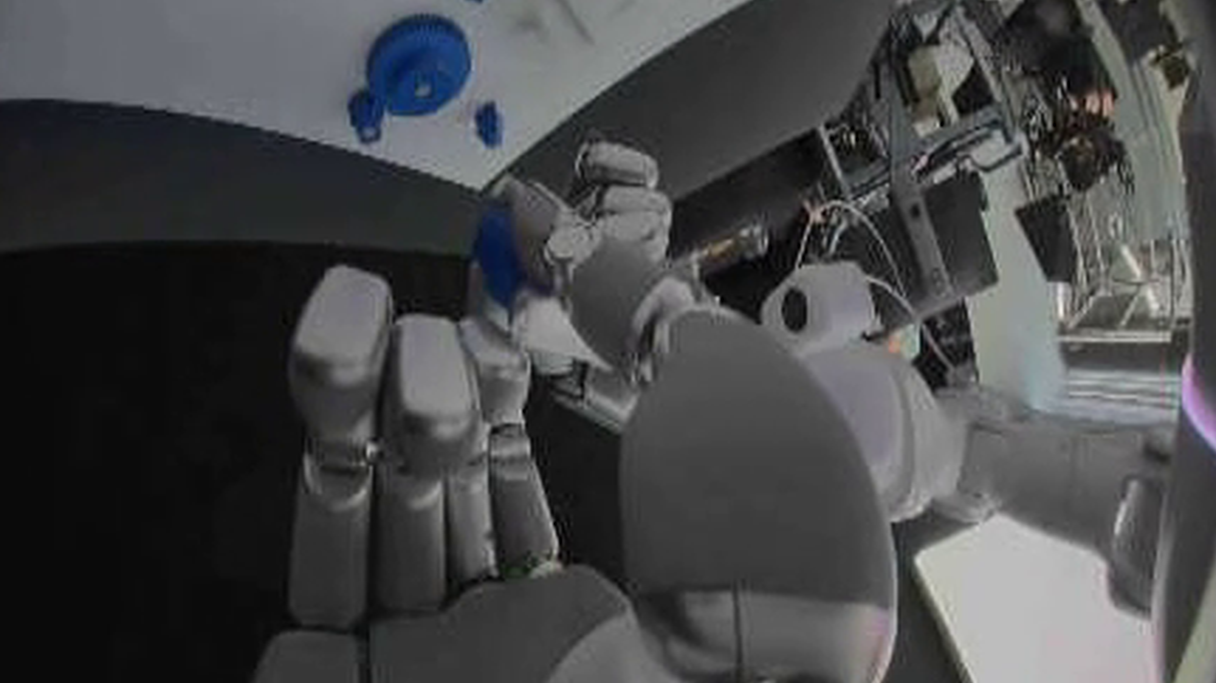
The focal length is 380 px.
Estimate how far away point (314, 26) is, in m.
0.137
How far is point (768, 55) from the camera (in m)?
0.307
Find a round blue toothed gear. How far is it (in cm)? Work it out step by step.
Location: (416, 69)
Opposite edges: (418, 15), (418, 114)
Size in the image = 114 − 15 = 99 px
Actual size ≈ 4.7 cm
Depth = focal length × actual size ÷ size in the image = 380 × 4.7 ÷ 99 = 18.0 cm
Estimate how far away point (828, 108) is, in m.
0.474
